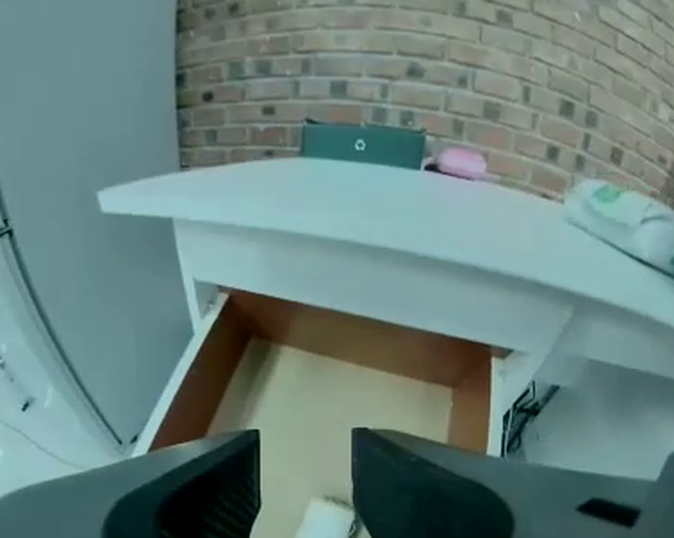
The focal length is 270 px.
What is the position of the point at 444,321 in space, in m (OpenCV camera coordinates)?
(0.077, 0.036, 0.184)

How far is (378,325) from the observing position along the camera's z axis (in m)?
0.246

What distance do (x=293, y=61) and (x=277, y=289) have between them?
69.2cm

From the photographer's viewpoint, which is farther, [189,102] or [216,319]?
[189,102]

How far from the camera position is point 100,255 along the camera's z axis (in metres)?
0.463

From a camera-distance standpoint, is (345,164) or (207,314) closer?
(207,314)

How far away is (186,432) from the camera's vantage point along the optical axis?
0.208 meters

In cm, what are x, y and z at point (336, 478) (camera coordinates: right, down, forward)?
(0.4, 20.6, 21.9)

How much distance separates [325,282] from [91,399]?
68.3 centimetres

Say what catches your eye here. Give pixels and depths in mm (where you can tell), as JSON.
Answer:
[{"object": "white roll", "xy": [323, 535]}, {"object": "open drawer", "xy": [202, 382], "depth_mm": 232}]

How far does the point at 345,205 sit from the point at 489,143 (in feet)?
2.152

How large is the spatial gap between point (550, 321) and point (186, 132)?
0.947 metres

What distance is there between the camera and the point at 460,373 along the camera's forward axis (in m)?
0.255

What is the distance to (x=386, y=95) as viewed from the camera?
619 mm

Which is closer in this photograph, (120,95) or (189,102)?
(120,95)

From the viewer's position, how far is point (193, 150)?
2.442ft

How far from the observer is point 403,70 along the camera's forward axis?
588mm

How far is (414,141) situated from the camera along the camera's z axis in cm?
52.4
